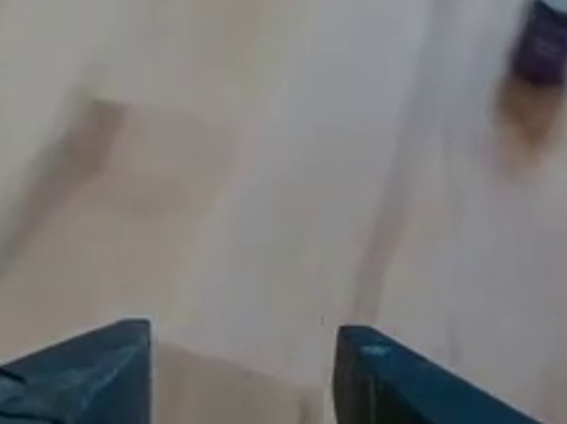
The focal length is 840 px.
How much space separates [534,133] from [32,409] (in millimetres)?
180

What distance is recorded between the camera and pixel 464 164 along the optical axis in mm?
216

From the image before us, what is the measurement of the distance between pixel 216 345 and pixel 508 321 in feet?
0.207

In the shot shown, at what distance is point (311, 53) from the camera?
239 mm

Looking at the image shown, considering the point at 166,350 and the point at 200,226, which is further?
the point at 200,226

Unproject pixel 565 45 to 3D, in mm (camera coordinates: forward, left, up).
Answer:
(225, -70, 42)

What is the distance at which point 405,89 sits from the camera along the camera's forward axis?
232mm

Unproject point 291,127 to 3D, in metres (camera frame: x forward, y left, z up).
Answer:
(0.221, -0.001, 0.022)

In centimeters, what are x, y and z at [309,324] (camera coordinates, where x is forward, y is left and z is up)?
(18.5, -0.5, -2.4)

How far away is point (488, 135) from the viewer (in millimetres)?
222

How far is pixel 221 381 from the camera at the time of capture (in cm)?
17.5

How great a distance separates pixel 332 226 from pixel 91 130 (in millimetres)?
68

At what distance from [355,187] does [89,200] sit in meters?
0.065

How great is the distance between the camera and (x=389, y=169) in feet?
0.701

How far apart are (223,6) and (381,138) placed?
6.7 cm

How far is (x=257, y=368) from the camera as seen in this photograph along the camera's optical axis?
0.583 feet

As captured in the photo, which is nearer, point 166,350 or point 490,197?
point 166,350

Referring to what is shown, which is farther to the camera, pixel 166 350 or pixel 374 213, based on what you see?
pixel 374 213

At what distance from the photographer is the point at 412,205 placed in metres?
0.207

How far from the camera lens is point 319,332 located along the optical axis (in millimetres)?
184

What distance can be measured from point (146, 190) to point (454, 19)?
4.19 inches
